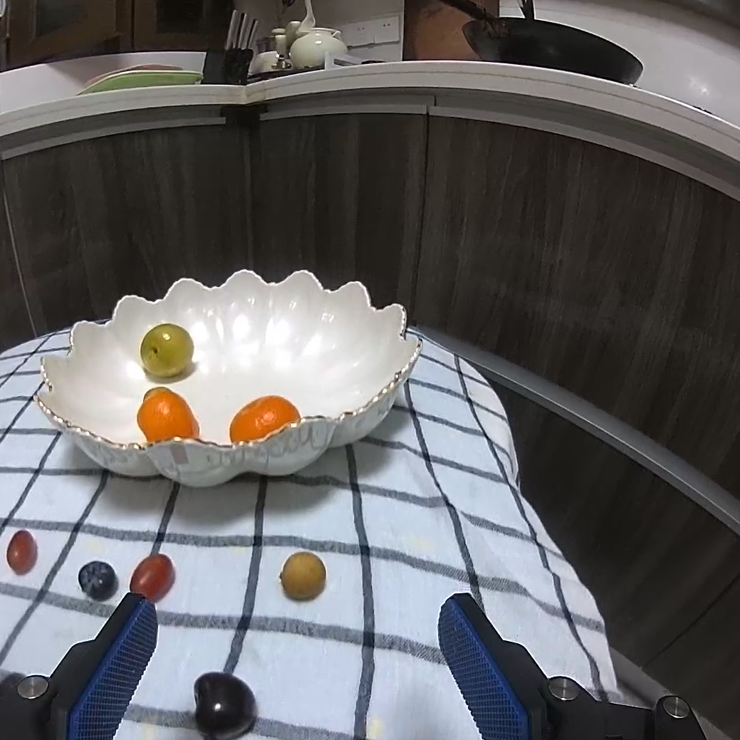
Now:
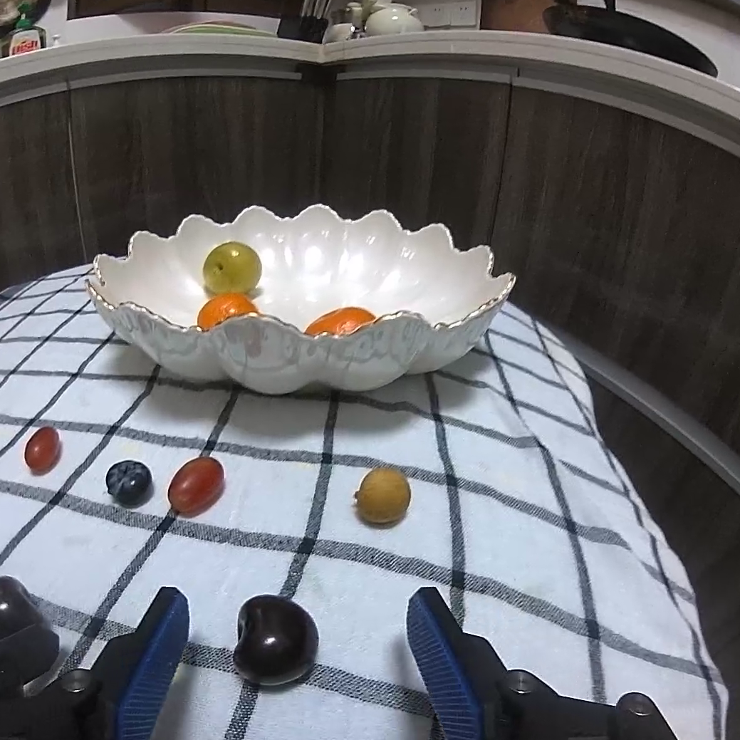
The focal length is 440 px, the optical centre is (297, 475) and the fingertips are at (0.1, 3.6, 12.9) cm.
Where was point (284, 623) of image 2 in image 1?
[227, 692]
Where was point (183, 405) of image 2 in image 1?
[134, 497]
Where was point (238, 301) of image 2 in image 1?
[171, 400]
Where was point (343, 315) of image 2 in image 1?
[263, 406]
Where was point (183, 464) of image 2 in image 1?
[139, 562]
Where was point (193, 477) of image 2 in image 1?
[148, 574]
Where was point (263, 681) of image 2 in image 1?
[217, 735]
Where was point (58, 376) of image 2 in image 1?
[22, 473]
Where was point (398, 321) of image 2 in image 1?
[302, 427]
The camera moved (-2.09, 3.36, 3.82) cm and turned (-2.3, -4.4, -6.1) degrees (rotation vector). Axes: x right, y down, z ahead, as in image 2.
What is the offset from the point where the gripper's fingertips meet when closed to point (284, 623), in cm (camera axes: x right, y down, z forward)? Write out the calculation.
Match in image 1: (227, 692)
Lens distortion: too large to triangulate
Estimated depth ≈ 12.4 cm
Right of the camera = (x − centre x) × depth / focal length = (284 − 297) × 12.4 / 440 = -0.4 cm
Down from the camera = (y − centre y) × depth / focal length = (623 − 475) × 12.4 / 440 = 4.2 cm
Offset = (right, down, depth) − fingertips = (-0.4, 4.2, 12.4) − (0.1, 3.6, 12.9) = (-0.5, 0.6, -0.5) cm
Would the fingertips close on that exact spot? yes
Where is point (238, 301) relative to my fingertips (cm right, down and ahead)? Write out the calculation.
Match in image 1: (171, 400)
Lens distortion: too large to triangulate
Estimated depth ≈ 23.8 cm
Right of the camera ≈ -3.4 cm
Down from the camera ≈ -10.0 cm
Offset = (right, down, depth) − fingertips = (-3.4, -10.0, 23.8) − (0.1, 3.6, 12.9) = (-3.5, -13.6, 10.9) cm
Would the fingertips close on that exact spot? no
